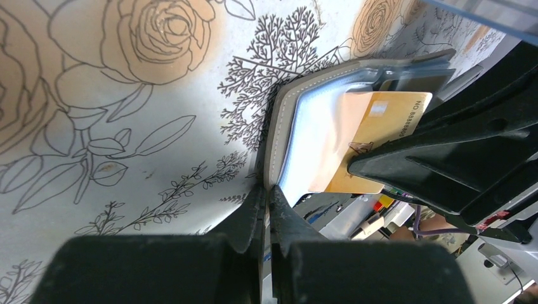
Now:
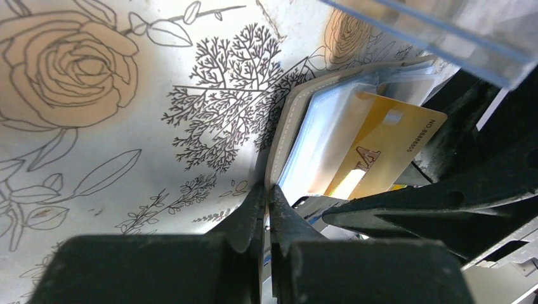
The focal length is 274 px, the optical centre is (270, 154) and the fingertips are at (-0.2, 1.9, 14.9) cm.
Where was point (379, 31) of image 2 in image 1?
[395, 31]
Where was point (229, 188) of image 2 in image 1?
[254, 170]
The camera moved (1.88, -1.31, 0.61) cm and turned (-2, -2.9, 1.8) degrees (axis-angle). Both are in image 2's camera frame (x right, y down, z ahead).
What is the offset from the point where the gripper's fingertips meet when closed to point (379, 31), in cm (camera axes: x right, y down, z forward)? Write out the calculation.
In image 1: (395, 31)
Lens distortion: small
With the camera's turn undone = (395, 31) rotated by (2, 2.9, -1.8) degrees = (410, 12)
Shift in x = 410 - 379 = 31 px
Pixels from centre = 410 - 270 = 140 px
Depth = (focal length · move right - pixels from centre · move ahead) / shift = (274 · 1.88 - 140 · 0.61) / 31 = (515.12 - 85.4) / 31 = 429.72 / 31 = 13.9 cm
Right of the camera = (x - centre x) · depth / focal length = (379 - 270) · 13.9 / 274 = 5.5 cm
Down from the camera = (y - centre y) · depth / focal length = (31 - 154) · 13.9 / 274 = -6.2 cm
From the fingertips = (right, down, depth) - fingertips = (5.5, -6.2, 13.9) - (-0.2, 1.9, 14.9) = (5.7, -8.1, -1.0) cm
Between the fingers? no
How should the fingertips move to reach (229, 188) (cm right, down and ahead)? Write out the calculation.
In image 1: (254, 170)
Lens distortion: small
With the camera's turn undone = (254, 170) rotated by (2, 2.9, -1.8) degrees = (268, 161)
Shift in x = 268 - 229 = 39 px
Pixels from centre = 268 - 270 = -2 px
Depth = (focal length · move right - pixels from centre · move ahead) / shift = (274 · 1.88 - (-2) · 0.61) / 39 = (515.12 - (-1.22)) / 39 = 516.34 / 39 = 13.2 cm
Right of the camera = (x - centre x) · depth / focal length = (229 - 270) · 13.2 / 274 = -2.0 cm
Down from the camera = (y - centre y) · depth / focal length = (188 - 154) · 13.2 / 274 = 1.6 cm
From the fingertips = (right, down, depth) - fingertips = (-2.0, 1.6, 13.2) - (-0.2, 1.9, 14.9) = (-1.8, -0.3, -1.7) cm
Between the fingers? maybe
